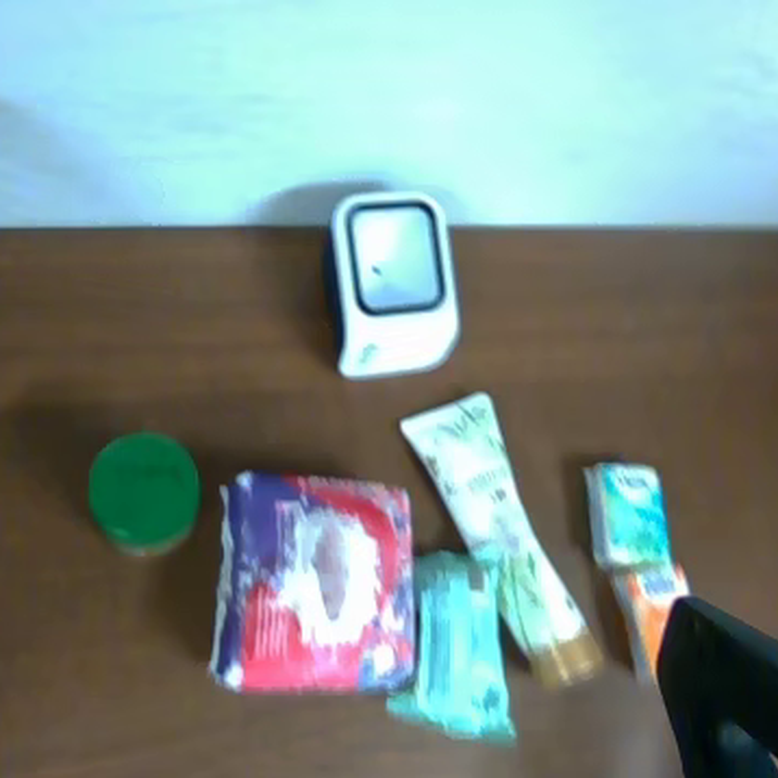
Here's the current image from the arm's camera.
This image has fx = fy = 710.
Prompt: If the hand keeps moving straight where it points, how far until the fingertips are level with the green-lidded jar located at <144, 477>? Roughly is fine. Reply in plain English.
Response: Estimated 29 centimetres.

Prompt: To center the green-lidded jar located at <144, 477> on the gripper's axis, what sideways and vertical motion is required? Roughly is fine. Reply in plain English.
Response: Shift 11 centimetres to the left and 16 centimetres down.

